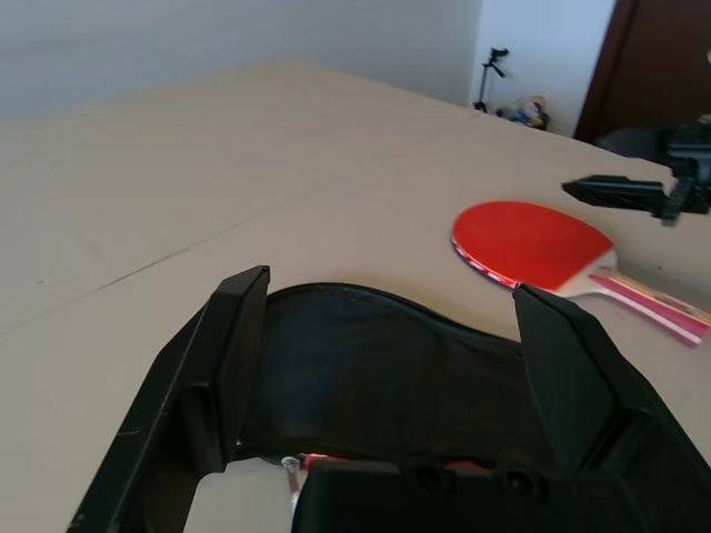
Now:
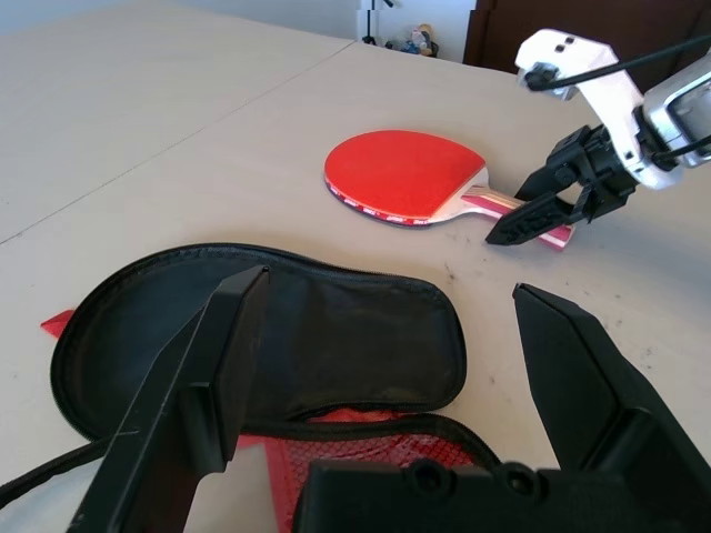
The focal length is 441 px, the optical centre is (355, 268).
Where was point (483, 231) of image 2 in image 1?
[611, 314]
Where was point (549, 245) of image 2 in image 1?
[682, 340]
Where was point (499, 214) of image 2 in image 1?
[627, 299]
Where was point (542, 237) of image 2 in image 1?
[675, 329]
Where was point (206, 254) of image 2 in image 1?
[342, 293]
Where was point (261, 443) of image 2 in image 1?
hidden
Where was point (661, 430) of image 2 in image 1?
on the gripper
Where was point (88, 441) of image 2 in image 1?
hidden
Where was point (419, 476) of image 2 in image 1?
on the gripper
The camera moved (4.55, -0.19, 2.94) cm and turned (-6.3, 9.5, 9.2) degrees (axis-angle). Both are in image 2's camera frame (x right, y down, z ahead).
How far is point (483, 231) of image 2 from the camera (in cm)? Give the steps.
In image 1: (611, 314)
Lens distortion: small
Corrected for the turn = (611, 314) rotated by (6.3, -9.5, -9.2) degrees = (521, 231)
Shift in x = 521 − 483 = 38 px
Pixels from centre = 521 − 355 = 166 px
Depth = (focal length × move right − pixels from centre × move ahead) / shift = (441 × 4.55 − 166 × 2.94) / 38 = (2006.55 − 488.04) / 38 = 1518.51 / 38 = 40.0 cm
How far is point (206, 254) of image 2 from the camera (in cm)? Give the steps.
In image 1: (342, 293)
Lens distortion: small
Corrected for the turn = (342, 293) rotated by (6.3, -9.5, -9.2) degrees = (268, 252)
Shift in x = 268 − 206 = 62 px
Pixels from centre = 268 − 355 = -87 px
Depth = (focal length × move right − pixels from centre × move ahead) / shift = (441 × 4.55 − (-87) × 2.94) / 62 = (2006.55 − (-255.78)) / 62 = 2262.33 / 62 = 36.5 cm
